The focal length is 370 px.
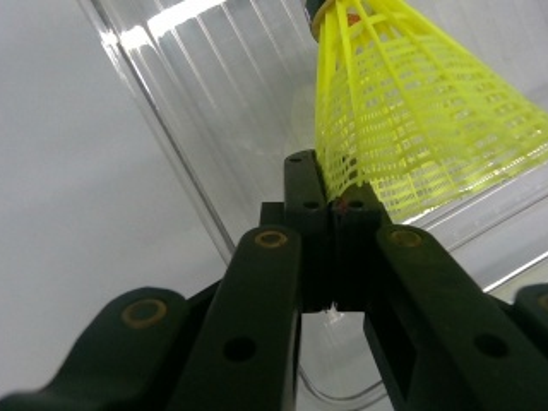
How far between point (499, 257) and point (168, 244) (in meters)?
0.139

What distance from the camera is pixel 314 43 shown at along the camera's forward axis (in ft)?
0.466

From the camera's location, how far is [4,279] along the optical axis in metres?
0.145

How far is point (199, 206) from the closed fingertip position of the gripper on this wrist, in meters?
0.056

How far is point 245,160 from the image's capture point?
145mm

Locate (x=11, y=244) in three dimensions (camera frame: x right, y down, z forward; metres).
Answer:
(-0.097, 0.014, 0.144)

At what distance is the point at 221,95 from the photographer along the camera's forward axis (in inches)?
5.60

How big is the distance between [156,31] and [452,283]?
13.1cm

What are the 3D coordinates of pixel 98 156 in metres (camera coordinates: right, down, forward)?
(-0.065, -0.018, 0.143)

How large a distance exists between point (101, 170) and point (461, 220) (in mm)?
145

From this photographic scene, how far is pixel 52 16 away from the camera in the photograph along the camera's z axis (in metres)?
0.137

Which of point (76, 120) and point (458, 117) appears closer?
point (458, 117)

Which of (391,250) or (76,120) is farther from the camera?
(76,120)

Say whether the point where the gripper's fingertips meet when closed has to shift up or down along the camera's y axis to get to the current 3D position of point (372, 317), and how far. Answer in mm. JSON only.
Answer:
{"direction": "down", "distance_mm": 31}

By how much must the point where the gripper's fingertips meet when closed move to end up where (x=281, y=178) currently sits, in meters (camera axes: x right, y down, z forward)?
(-0.009, -0.006, 0.040)

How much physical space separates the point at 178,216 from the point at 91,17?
0.078m

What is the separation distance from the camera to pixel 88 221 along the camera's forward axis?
5.70 inches

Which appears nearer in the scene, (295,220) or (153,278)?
(295,220)

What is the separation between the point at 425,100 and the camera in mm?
88

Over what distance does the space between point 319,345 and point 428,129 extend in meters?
0.105

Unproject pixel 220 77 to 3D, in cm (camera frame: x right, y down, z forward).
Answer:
(-2.0, -4.8, 14.2)

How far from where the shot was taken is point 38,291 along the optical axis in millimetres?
146

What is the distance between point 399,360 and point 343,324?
86 mm

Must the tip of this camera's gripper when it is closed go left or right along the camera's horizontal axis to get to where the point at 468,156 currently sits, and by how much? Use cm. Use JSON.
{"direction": "right", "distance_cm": 3.4}

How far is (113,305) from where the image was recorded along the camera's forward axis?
6.5 centimetres
